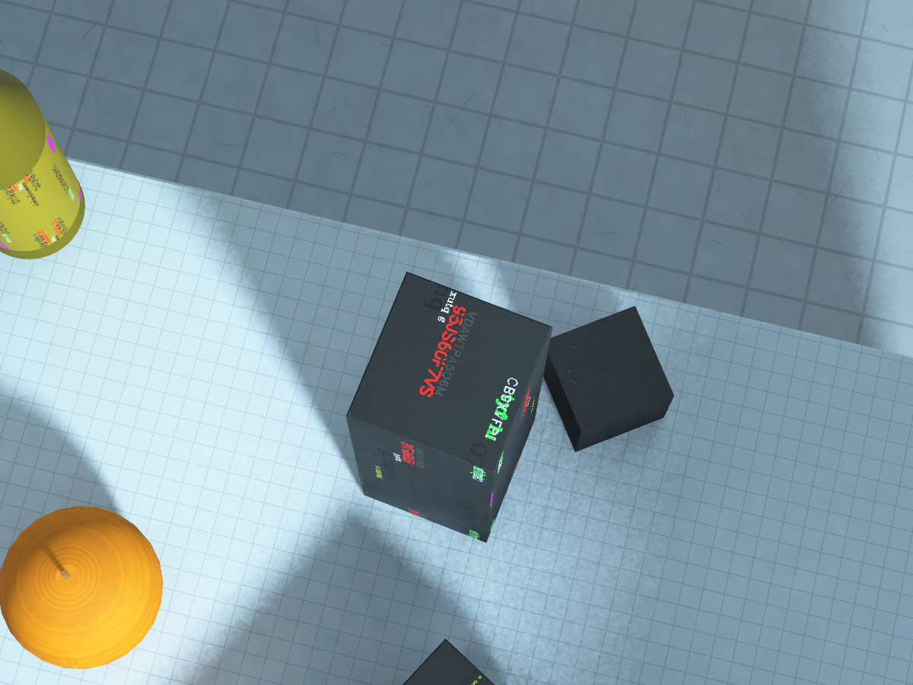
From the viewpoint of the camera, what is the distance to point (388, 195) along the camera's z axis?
1.803m

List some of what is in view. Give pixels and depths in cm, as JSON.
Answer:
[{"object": "cube", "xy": [606, 379], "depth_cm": 101.7}]

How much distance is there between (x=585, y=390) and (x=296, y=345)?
165 mm

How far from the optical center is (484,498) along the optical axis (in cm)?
92.9

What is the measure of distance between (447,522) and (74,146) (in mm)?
896

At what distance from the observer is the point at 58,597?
0.965 meters

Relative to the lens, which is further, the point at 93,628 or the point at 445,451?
the point at 93,628

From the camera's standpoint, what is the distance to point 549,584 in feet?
3.419

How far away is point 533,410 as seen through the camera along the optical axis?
100.9cm

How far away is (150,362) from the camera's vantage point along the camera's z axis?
1072 mm

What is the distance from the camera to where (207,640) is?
1.034 m

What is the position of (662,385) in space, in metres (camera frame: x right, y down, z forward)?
(0.105, 0.022, 1.017)

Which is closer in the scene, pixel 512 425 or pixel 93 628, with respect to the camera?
pixel 512 425

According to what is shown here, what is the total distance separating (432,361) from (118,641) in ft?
0.765

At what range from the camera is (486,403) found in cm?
87.1

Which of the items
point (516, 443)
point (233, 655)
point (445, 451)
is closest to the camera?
point (445, 451)

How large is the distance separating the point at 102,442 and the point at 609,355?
27.4 centimetres

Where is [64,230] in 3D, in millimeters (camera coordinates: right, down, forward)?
(-211, -60, 1070)
